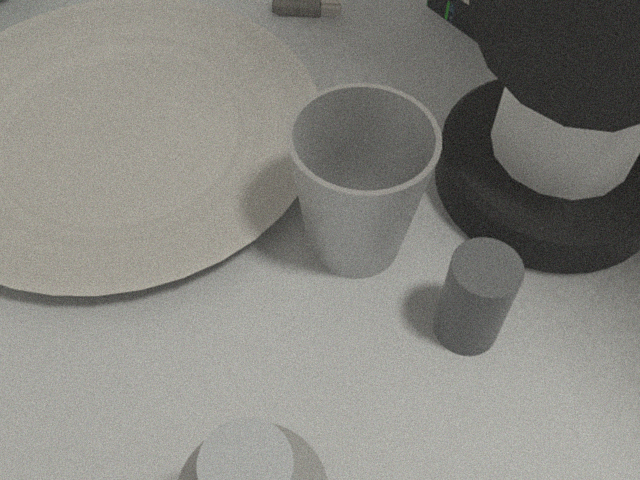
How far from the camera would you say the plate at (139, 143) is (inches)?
~17.5 inches
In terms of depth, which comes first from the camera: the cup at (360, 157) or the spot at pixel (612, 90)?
the spot at pixel (612, 90)
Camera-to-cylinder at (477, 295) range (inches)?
~12.6 inches
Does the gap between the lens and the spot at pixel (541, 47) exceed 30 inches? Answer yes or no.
no
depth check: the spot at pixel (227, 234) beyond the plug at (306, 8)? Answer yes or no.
no
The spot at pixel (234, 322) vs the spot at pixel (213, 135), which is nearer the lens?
the spot at pixel (234, 322)
